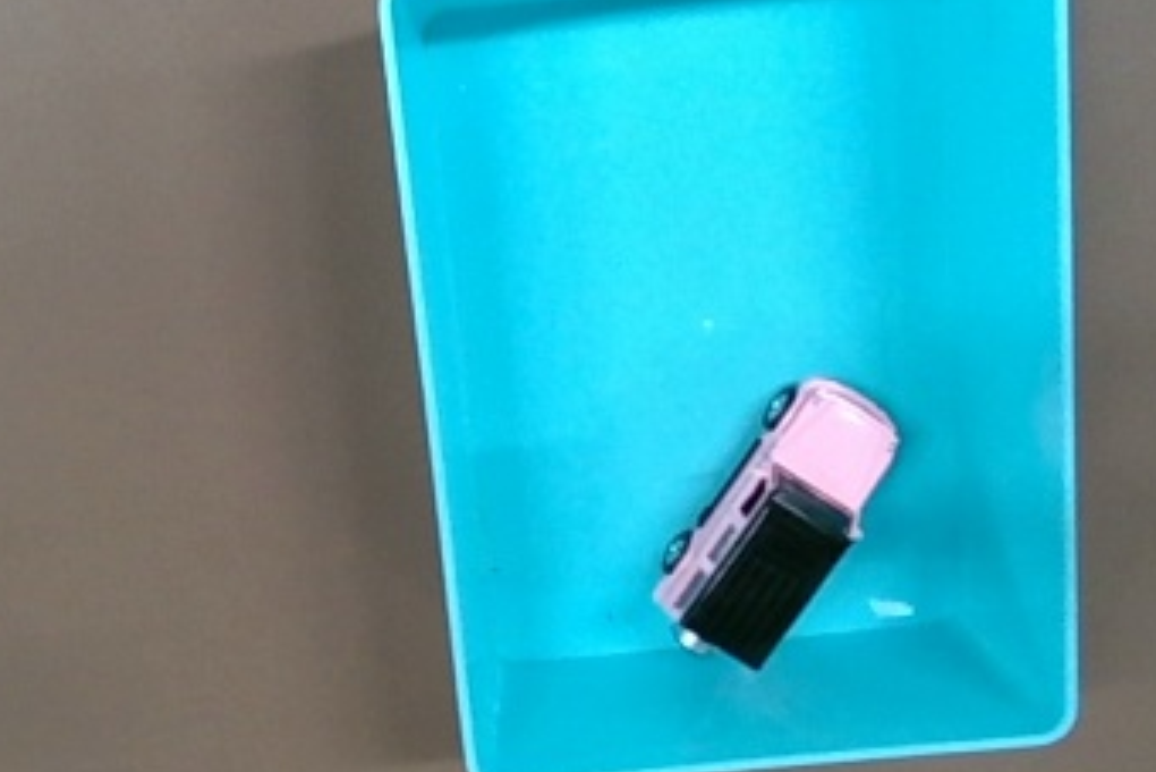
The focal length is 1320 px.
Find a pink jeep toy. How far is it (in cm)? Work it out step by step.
Position in the image: (763, 545)
Edges: (690, 644), (863, 399)
Size in the image = sqrt((863 - 690)^2 + (644 - 399)^2) = 300 px
Physical size ≈ 12.6 cm
Distance = focal length * physical size / size in the image = 1320 * 12.6 / 300 = 55.4 cm
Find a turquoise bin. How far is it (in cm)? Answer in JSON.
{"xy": [708, 168], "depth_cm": 56.3}
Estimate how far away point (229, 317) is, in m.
0.584
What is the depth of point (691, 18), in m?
0.551
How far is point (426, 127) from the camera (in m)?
0.540
